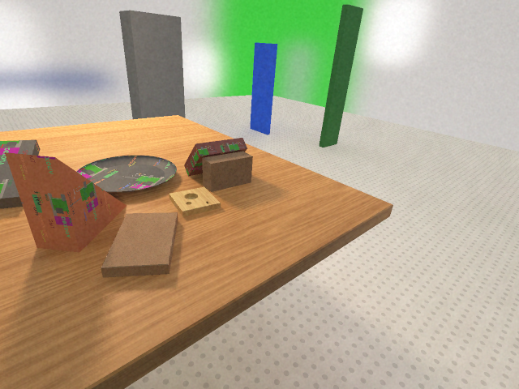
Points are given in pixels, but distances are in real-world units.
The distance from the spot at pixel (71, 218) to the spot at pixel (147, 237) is 9.2 centimetres.
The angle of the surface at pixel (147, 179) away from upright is 90 degrees.
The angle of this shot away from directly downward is 63 degrees.
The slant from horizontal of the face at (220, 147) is 43 degrees.
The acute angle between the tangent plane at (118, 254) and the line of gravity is 90 degrees.
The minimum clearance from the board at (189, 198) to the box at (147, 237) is 1.3 centimetres.
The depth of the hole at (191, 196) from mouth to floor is 0.8 centimetres.
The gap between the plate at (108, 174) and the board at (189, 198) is 3.4 centimetres.
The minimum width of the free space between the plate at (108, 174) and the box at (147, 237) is 7.7 centimetres.
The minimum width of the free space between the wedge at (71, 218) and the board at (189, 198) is 7.2 centimetres.
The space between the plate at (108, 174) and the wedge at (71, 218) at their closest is 2.0 centimetres.
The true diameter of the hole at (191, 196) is 2.4 centimetres.
